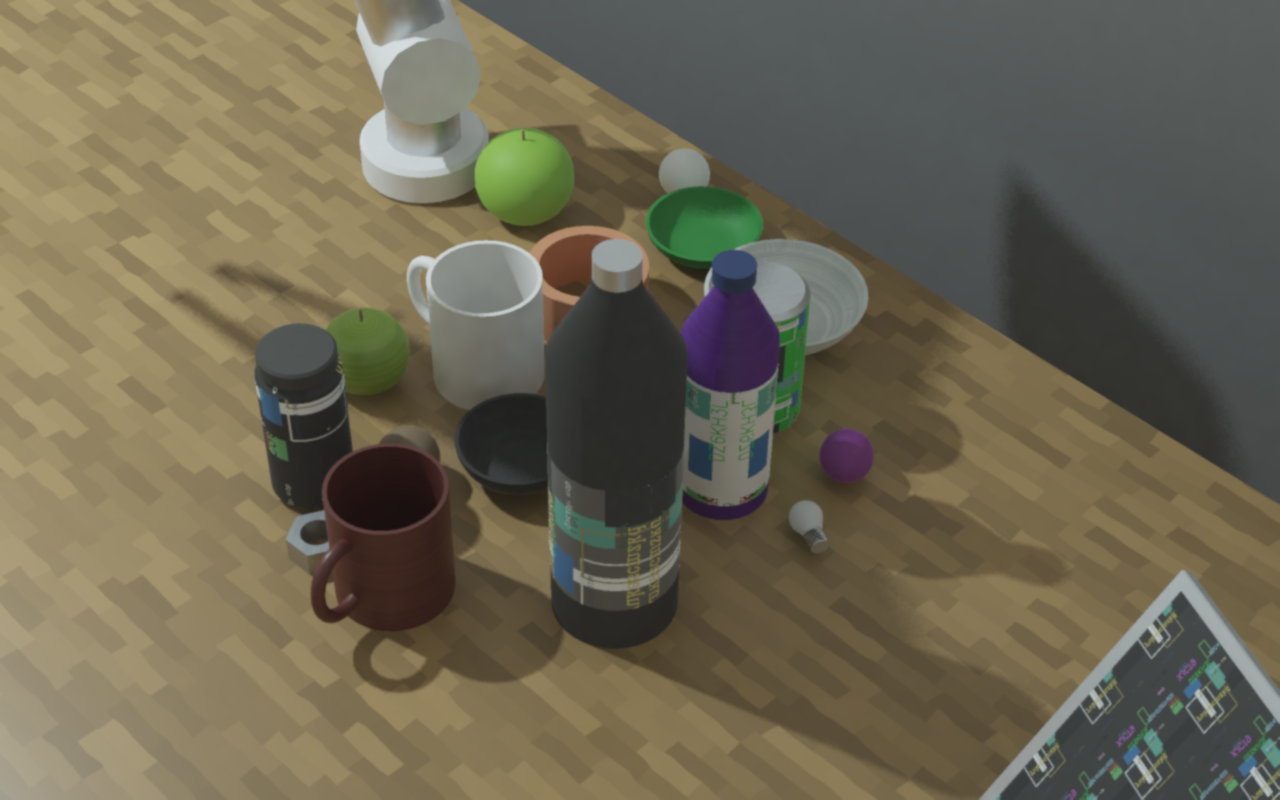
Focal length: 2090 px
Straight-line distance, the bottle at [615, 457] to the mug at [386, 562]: 19 cm.
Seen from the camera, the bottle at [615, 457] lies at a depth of 129 cm.
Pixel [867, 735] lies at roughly 137 cm from the camera.
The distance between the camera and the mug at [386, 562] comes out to 138 cm.
